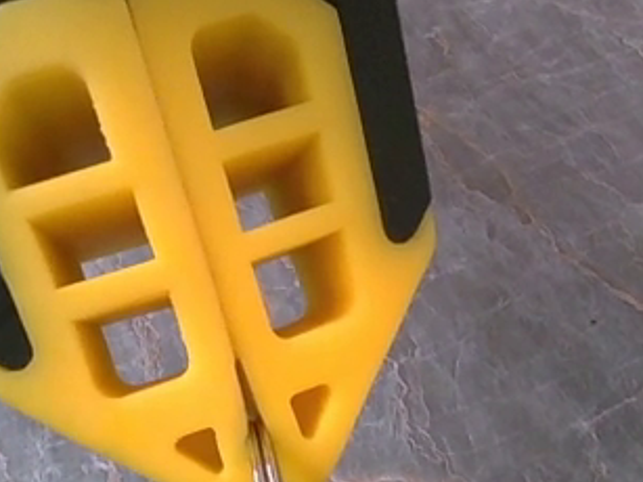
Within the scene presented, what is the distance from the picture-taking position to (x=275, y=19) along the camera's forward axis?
0.084 metres

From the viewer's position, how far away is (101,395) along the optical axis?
0.282 ft

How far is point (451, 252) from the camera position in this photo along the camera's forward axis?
0.302m

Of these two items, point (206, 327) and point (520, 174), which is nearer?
point (206, 327)

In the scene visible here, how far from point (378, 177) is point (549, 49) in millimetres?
308

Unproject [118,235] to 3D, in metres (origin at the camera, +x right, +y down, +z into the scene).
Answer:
(-0.024, -0.001, 0.094)

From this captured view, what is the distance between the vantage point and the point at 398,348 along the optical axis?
277mm

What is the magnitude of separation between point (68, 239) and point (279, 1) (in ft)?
0.113

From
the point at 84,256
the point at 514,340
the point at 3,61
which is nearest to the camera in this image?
the point at 3,61

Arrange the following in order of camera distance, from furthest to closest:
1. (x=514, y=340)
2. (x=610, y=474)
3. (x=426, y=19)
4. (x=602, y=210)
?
(x=426, y=19)
(x=602, y=210)
(x=514, y=340)
(x=610, y=474)

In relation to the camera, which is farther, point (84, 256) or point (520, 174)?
point (520, 174)

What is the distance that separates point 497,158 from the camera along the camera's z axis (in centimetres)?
33.1

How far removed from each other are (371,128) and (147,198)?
25 mm

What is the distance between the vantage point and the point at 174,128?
8.3 centimetres

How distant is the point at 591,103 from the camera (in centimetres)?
34.7

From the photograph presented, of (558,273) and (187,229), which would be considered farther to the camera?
(558,273)

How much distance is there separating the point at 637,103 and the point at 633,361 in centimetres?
12.7

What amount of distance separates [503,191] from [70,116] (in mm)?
251

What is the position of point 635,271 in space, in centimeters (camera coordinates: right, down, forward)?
(10.9, 1.1, 28.8)

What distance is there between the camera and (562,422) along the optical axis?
0.832ft

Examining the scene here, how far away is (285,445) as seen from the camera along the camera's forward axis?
0.306 ft

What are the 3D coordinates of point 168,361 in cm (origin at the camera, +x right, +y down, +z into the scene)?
(-5.3, 4.2, 28.3)

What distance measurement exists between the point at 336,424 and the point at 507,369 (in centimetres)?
18.4
